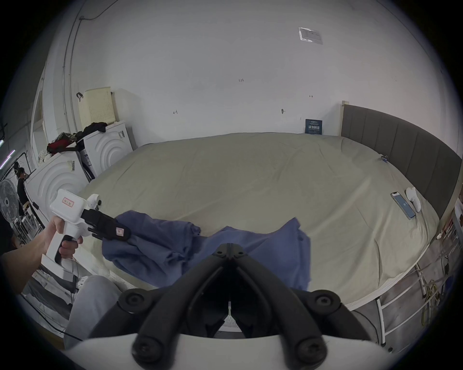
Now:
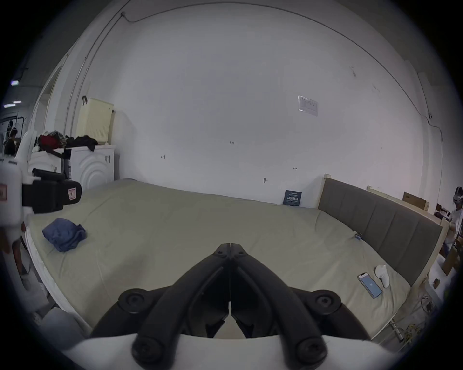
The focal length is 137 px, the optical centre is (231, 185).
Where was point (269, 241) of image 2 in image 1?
[299, 159]
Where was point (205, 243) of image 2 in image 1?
[236, 167]
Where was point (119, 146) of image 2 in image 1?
[129, 119]
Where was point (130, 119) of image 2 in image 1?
[131, 92]
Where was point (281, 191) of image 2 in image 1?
[301, 121]
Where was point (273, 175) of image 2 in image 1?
[290, 105]
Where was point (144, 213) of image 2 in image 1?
[170, 161]
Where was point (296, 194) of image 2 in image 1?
[317, 122]
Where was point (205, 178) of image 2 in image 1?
[222, 120]
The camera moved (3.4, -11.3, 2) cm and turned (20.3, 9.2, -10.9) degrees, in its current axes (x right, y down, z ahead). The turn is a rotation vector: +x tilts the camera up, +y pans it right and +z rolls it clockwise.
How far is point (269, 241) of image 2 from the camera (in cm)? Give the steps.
Same point in image 1: (299, 159)
Lens distortion: too large to triangulate
Depth ≈ 57.3 cm
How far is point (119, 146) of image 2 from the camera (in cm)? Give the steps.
Same point in image 1: (129, 119)
Lens distortion: too large to triangulate
Depth ≈ 117.6 cm
